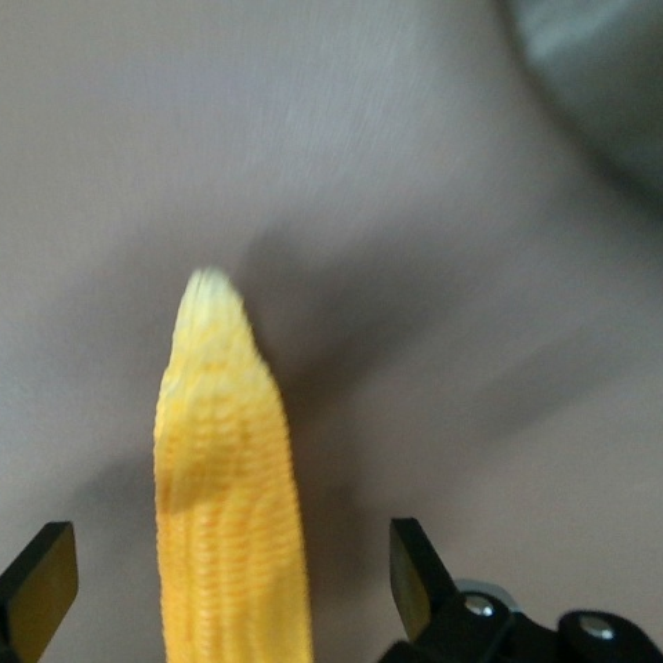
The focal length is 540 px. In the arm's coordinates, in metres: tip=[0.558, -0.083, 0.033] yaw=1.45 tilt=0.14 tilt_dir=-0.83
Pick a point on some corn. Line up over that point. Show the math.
Corn: pixel (228, 471)
Spot straight below the gripper: (235, 526)
Error right in the image ≈ -0.002 m
Error up in the image ≈ 0.018 m
Image right, in the arm's axes = (cos(yaw), sin(yaw)) = (cos(1.45), sin(1.45)) = (0.121, 0.993)
Image up, in the arm's axes = (-sin(yaw), cos(yaw)) = (-0.993, 0.121)
Move = error right * image right + error up * image up = -0.002 * (0.121, 0.993) + 0.018 * (-0.993, 0.121) = (-0.018, 0.000) m
Target = tip + move = (0.558, -0.083) + (-0.018, 0.000) = (0.540, -0.083) m
Distance to move = sqrt((-0.018)^2 + 0.000^2) = 0.018 m
Lined up before the move (within 0.02 m)? 0.018 < 0.02, so yes
